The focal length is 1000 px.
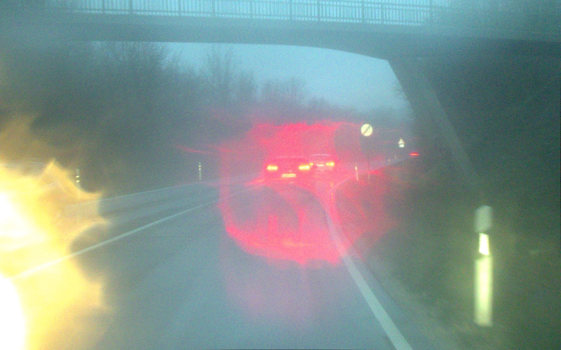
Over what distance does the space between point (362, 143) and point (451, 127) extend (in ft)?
45.3

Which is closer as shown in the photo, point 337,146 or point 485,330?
point 485,330

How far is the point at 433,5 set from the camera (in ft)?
105

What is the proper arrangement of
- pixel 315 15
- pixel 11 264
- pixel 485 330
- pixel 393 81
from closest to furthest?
pixel 485 330, pixel 11 264, pixel 315 15, pixel 393 81

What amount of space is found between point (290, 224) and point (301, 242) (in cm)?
70

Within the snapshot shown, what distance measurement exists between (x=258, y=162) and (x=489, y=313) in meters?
25.5

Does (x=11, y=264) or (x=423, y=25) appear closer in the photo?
(x=11, y=264)

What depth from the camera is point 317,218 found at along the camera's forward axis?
111 ft

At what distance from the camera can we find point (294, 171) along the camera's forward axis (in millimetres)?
34081

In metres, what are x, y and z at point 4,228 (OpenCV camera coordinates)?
(-4.40, 0.91, 16.09)

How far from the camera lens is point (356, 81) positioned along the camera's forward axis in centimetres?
4743

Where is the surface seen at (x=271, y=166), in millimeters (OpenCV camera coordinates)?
(-229, -183, 34143)

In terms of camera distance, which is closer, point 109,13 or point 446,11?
point 109,13

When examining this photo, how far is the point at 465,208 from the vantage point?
29.6ft

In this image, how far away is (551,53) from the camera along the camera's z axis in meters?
35.1

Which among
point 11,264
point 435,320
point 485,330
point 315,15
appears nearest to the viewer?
point 485,330

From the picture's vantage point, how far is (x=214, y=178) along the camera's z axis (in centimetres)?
5879

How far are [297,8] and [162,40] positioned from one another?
419 centimetres

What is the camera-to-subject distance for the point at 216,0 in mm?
29380

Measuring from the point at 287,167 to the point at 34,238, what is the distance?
18.3 m

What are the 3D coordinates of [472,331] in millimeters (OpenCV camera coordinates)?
(1731, 1420, 8941)

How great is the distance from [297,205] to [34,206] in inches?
718

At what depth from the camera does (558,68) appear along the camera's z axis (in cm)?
4115
